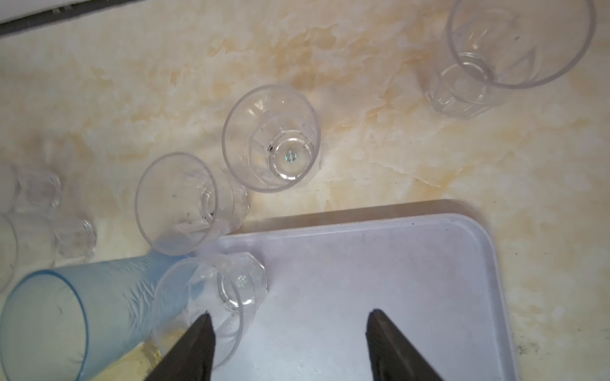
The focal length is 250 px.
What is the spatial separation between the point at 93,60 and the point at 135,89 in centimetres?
9.5

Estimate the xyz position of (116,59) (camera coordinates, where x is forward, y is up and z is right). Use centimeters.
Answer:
(33.9, 17.9, -27.6)

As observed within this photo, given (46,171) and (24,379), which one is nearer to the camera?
(24,379)

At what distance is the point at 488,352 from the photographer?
0.237m

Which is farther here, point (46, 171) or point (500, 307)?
point (46, 171)

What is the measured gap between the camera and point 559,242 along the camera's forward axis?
0.237 meters

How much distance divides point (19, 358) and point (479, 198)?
15.67 inches

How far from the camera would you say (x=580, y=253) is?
0.767 feet

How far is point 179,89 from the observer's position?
318 millimetres

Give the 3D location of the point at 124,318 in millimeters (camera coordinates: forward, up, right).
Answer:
(180, -90, -136)

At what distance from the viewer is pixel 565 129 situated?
0.242 m

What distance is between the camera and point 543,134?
9.64 inches

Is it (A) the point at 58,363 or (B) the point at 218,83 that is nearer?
(A) the point at 58,363

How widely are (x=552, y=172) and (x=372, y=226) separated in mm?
167

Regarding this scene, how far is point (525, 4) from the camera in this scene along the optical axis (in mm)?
192

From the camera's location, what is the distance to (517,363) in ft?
0.744

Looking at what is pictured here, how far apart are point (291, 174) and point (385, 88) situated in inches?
5.32

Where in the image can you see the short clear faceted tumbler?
(241, 286)
